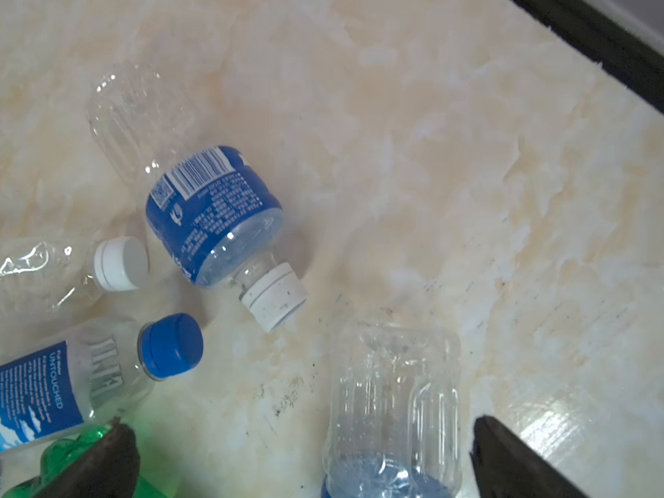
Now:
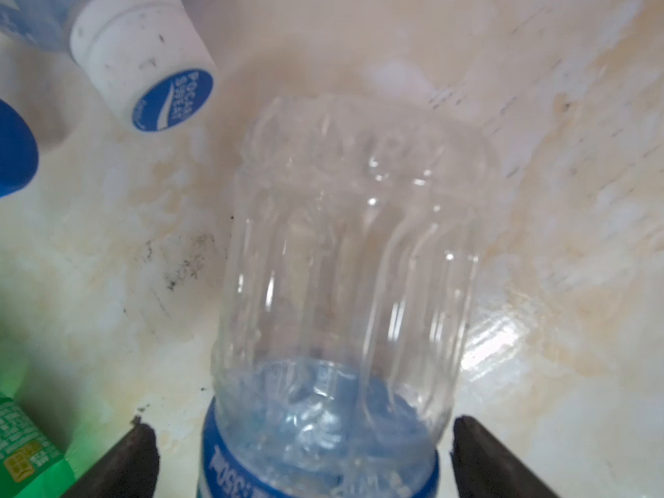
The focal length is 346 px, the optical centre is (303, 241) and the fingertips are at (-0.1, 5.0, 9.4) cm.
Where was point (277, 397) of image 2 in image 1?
[368, 476]
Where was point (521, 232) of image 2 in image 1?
[493, 361]
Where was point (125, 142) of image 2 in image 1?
[245, 323]
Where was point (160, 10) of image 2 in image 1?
[286, 278]
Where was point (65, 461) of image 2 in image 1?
out of view
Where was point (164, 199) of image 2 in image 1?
[270, 357]
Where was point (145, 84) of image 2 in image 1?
[282, 316]
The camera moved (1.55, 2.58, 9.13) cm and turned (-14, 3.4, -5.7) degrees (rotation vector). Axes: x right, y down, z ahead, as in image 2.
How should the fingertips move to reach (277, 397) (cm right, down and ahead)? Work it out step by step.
Match in image 1: (368, 476)
Lens distortion: small, but non-square pixels can throw off triangulation
Depth by eye ≈ 8.5 cm
Right of the camera ≈ -0.6 cm
Down from the camera ≈ 3.6 cm
Offset = (right, down, depth) − fingertips = (-0.6, 3.6, 8.5) − (-0.1, 5.0, 9.4) = (-0.5, -1.4, -0.9) cm
Between the fingers? maybe
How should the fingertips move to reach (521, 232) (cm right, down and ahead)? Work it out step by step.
Match in image 1: (493, 361)
Lens distortion: small
With the camera's turn undone = (493, 361) rotated by (14, -3.4, 5.7) degrees = (450, 286)
Disparity in x = 450 − 521 = -71 px
Pixels from centre = 450 − 303 = 147 px
Depth = (focal length × move right − pixels from centre × move ahead) / disparity = (346 × 1.55 − 147 × 9.13) / (-71) = (536.3 − 1342.11) / (-71) = -805.81 / (-71) = 11.3 cm
Right of the camera = (x − centre x) × depth / focal length = (521 − 303) × 11.3 / 346 = 7.1 cm
Down from the camera = (y − centre y) × depth / focal length = (232 − 241) × 11.3 / 346 = -0.3 cm
Offset = (right, down, depth) − fingertips = (7.1, -0.3, 11.3) − (-0.1, 5.0, 9.4) = (7.2, -5.3, 1.9) cm
Between the fingers? no
